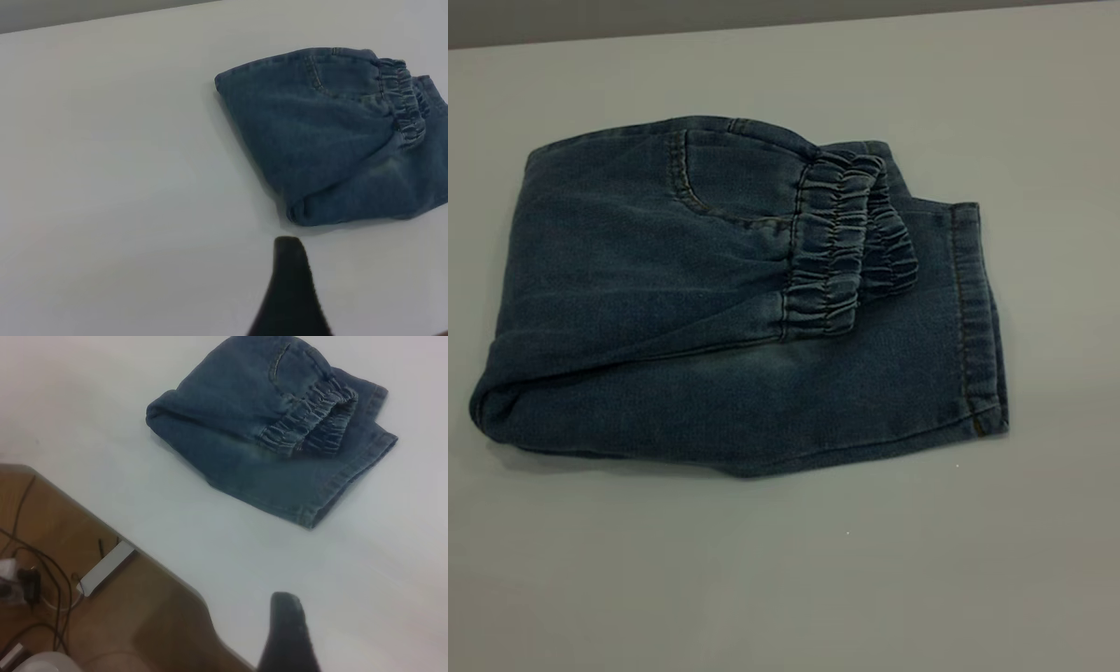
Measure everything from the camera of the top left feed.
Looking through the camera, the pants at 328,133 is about 0.516 meters away.
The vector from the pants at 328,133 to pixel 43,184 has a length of 0.339 meters.
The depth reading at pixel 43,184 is 0.499 meters.
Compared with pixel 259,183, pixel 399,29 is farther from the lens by 0.186 meters.
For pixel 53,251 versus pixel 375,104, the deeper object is pixel 375,104.
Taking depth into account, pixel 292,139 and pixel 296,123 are 0.025 meters apart.
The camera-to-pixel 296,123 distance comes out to 0.527 meters.
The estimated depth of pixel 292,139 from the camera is 0.514 meters.
